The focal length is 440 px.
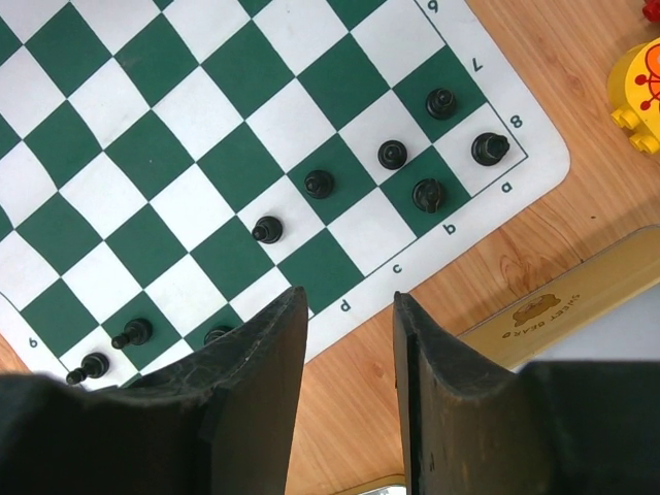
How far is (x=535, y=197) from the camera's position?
23.3 cm

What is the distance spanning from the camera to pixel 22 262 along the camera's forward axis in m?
0.281

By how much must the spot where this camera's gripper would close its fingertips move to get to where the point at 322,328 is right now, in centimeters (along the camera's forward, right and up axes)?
(11.2, -1.0, -3.0)

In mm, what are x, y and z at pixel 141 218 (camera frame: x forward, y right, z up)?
(266, -109, 17)

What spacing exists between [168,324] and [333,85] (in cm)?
17.0

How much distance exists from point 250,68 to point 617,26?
194mm

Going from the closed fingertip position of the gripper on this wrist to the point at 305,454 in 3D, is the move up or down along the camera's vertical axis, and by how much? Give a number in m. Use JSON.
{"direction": "down", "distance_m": 0.111}

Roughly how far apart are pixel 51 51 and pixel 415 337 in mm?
271

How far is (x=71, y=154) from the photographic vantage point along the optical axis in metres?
0.266

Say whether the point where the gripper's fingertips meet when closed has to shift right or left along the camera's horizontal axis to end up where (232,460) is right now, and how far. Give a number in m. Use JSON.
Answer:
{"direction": "left", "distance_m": 0.022}

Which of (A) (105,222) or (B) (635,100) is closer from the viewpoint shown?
(B) (635,100)

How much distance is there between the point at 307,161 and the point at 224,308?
10.0cm

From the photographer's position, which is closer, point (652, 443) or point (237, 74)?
point (652, 443)

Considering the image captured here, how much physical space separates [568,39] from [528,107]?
1.56 inches

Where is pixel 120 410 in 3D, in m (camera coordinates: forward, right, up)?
(0.045, -0.021, -0.016)

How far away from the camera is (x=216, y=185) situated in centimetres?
25.7

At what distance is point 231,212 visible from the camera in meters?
0.258

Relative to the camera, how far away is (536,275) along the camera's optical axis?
0.789 ft

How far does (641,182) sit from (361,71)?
16.3 cm

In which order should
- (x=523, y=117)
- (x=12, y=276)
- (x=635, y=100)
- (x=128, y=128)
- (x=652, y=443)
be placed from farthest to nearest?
1. (x=12, y=276)
2. (x=128, y=128)
3. (x=523, y=117)
4. (x=635, y=100)
5. (x=652, y=443)

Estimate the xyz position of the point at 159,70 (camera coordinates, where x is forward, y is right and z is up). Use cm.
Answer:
(25.1, -9.4, 9.8)

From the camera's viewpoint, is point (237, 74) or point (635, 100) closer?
point (635, 100)

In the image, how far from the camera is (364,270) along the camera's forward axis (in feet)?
0.828

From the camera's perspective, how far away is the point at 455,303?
0.249 meters

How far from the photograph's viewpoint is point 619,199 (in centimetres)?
22.8

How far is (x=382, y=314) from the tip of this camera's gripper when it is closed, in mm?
111

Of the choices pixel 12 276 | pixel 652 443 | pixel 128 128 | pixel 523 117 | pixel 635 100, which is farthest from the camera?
pixel 12 276
